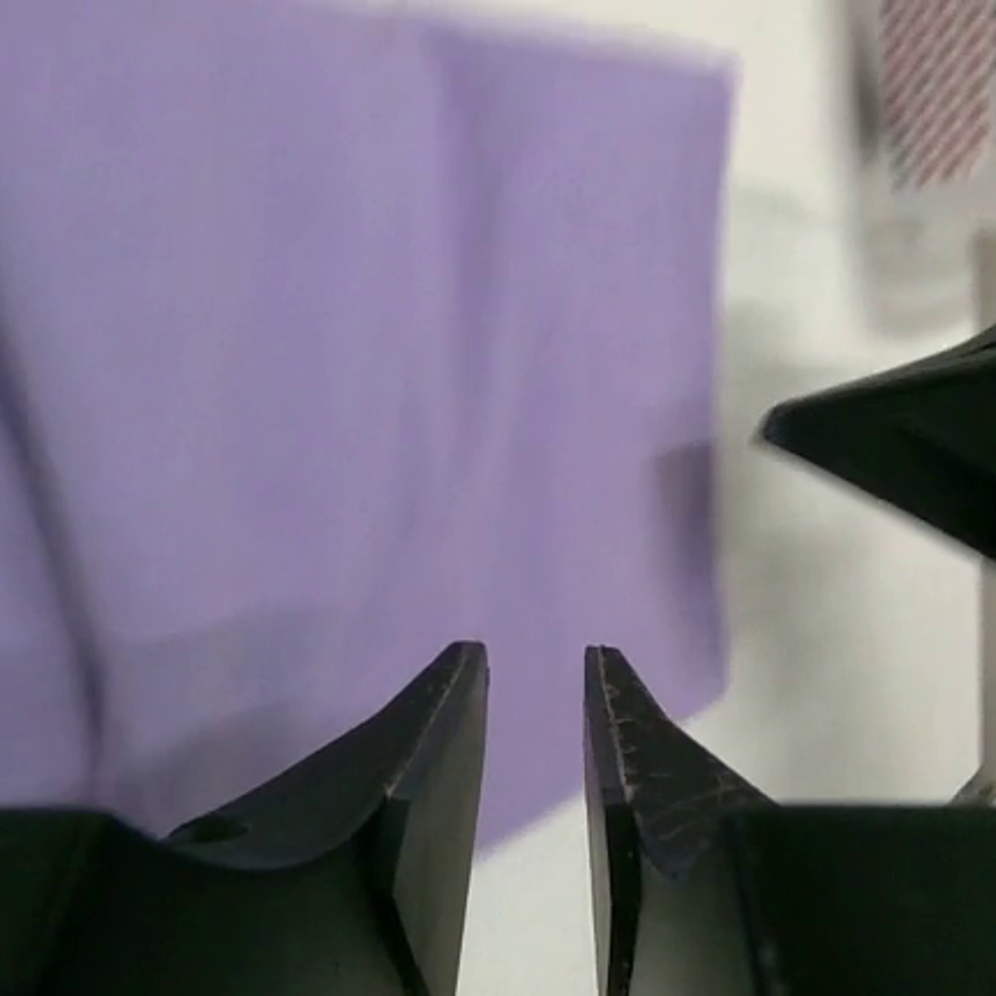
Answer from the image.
Input: Should the TCP slide left or right to align with the lavender cloth located at (x=276, y=333)?
1) right 2) left
Output: 2) left
Input: Give the along-axis distance from the fingertip plane to the lavender cloth located at (x=276, y=333).
1) 96 millimeters 2) 51 millimeters
Output: 1) 96 millimeters
